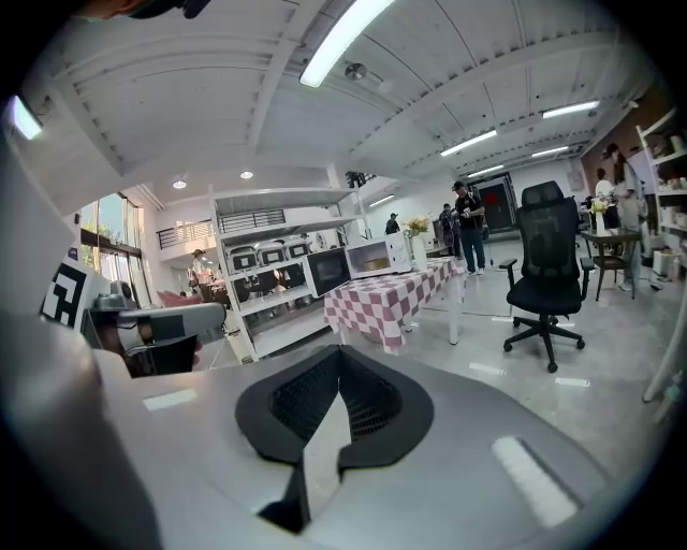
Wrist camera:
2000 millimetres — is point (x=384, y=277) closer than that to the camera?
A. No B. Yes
B
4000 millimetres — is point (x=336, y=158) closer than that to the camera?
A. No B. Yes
B
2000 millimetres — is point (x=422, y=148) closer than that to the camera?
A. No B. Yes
A
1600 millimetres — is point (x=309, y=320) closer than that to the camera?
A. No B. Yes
A
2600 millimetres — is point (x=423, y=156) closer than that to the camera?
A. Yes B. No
B
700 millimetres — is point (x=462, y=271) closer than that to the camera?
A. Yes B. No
B
